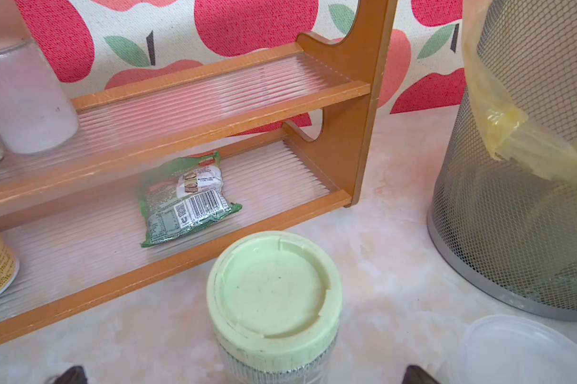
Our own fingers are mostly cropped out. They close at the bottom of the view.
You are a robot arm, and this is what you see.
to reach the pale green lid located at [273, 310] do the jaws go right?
Yes
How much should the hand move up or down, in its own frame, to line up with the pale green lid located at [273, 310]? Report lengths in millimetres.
The gripper should go 44 millimetres down.
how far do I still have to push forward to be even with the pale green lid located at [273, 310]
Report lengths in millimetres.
71 millimetres from the fingertips.
